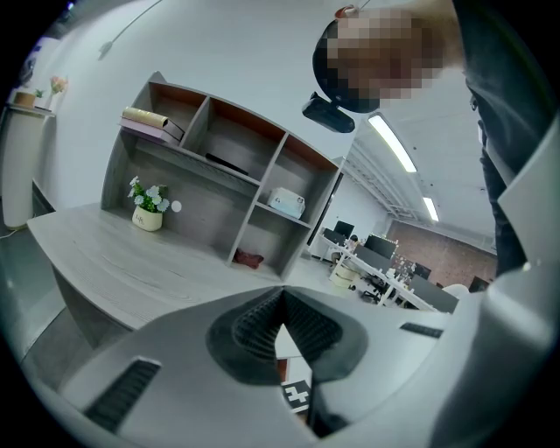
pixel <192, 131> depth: 0.34 metres.
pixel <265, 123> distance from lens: 0.40 metres.
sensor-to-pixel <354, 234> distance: 4.31 metres.
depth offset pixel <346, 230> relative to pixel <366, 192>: -0.91 metres.
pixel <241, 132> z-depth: 0.47 metres.
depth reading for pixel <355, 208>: 4.06 metres.
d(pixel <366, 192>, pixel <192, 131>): 4.97 metres.
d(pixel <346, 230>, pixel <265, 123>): 3.26 metres.
